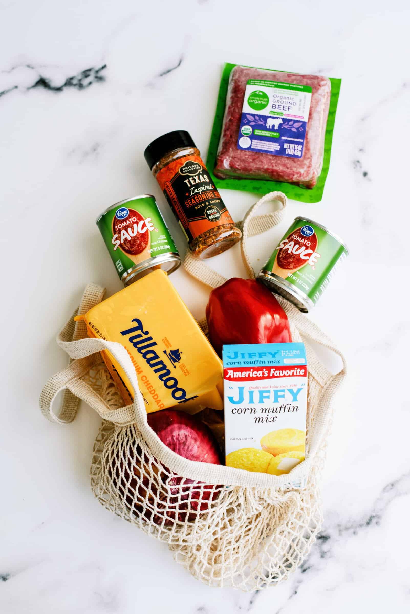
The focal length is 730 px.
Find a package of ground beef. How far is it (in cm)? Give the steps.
Location: (273, 131)
Edge pixels: (270, 189), (275, 71)
Span in pixels = √((275 - 270)² + (189 - 71)²) = 118 px
Physical span ≈ 14.0 cm
Distance from the camera = focal length · physical span / span in pixels = 730 · 14.0 / 118 = 86.6 cm
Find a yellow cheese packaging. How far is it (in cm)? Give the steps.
Location: (158, 347)
Edge pixels: (116, 293), (212, 408)
Span in pixels = √((212 - 116)² + (408 - 293)²) = 150 px
Physical span ≈ 15.7 cm
Distance from the camera = focal length · physical span / span in pixels = 730 · 15.7 / 150 = 76.4 cm
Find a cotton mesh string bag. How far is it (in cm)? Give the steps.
Location: (181, 487)
Edge pixels: (92, 284), (276, 582)
Span in pixels = √((276 - 92)² + (582 - 284)²) = 350 px
Physical span ≈ 37.3 cm
Distance from the camera = focal length · physical span / span in pixels = 730 · 37.3 / 350 = 77.8 cm
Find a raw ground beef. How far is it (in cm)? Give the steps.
Location: (269, 161)
Edge pixels: (225, 178), (323, 77)
Span in pixels = √((323 - 225)² + (178 - 77)²) = 141 px
Physical span ≈ 16.7 cm
Distance from the camera = focal length · physical span / span in pixels = 730 · 16.7 / 141 = 86.5 cm
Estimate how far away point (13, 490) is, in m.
0.827
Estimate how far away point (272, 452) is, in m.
0.735
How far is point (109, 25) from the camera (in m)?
0.904
